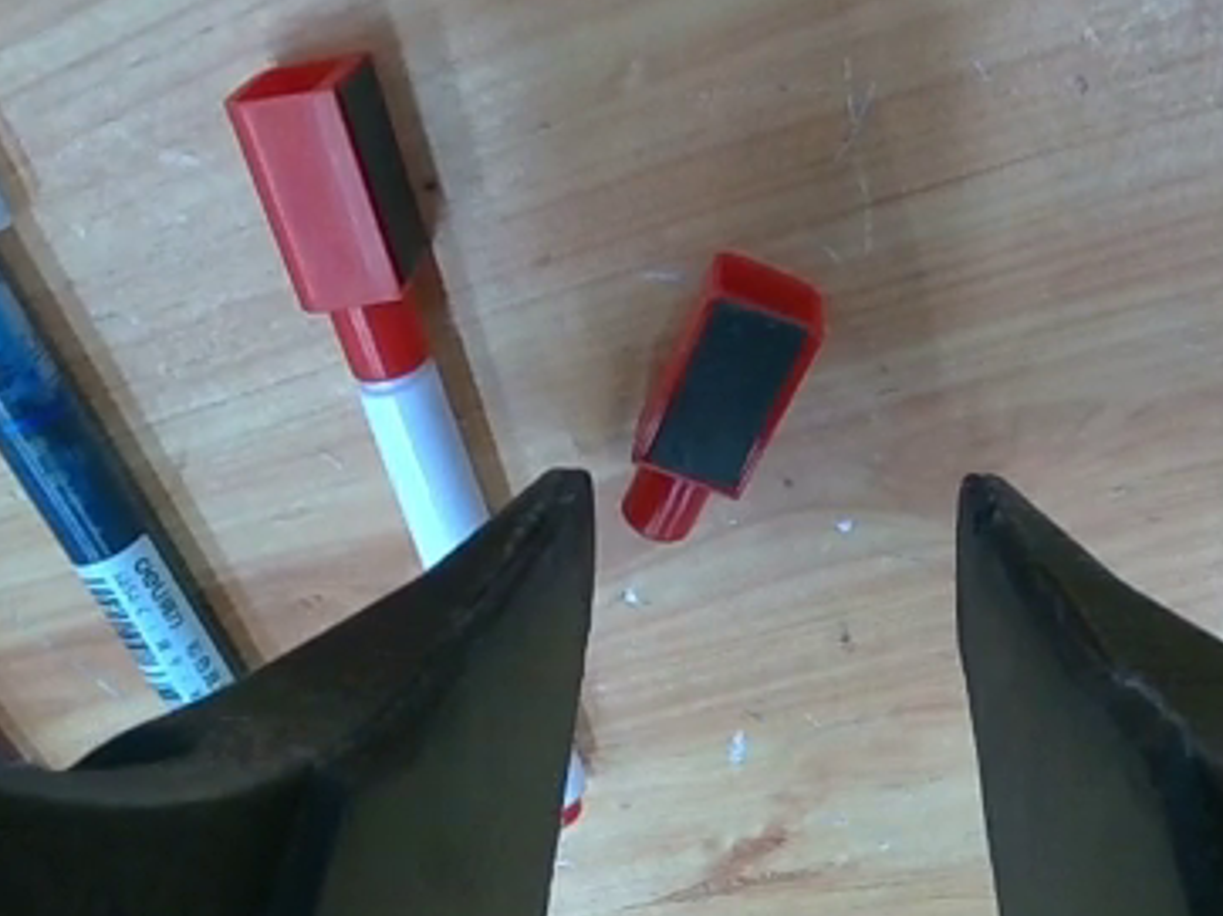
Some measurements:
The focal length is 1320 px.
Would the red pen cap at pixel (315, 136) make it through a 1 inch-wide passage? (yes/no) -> yes
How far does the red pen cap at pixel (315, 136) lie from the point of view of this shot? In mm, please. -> 127
